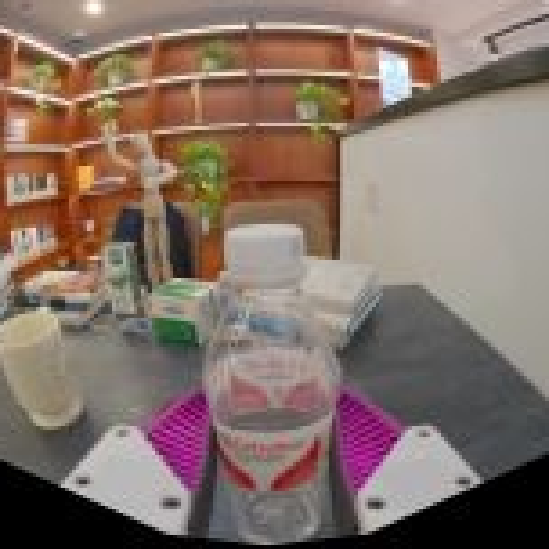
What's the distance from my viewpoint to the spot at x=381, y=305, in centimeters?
Roughly 57.5cm from the viewpoint.
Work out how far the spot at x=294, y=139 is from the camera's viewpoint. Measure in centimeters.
Somewhere near 230.4cm.
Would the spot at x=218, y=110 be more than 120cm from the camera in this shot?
Yes.
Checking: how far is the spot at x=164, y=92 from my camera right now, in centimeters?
The spot at x=164, y=92 sits about 215.7cm away.
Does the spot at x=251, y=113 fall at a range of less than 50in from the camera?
No.
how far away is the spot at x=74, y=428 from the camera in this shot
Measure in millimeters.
About 266mm from the camera.
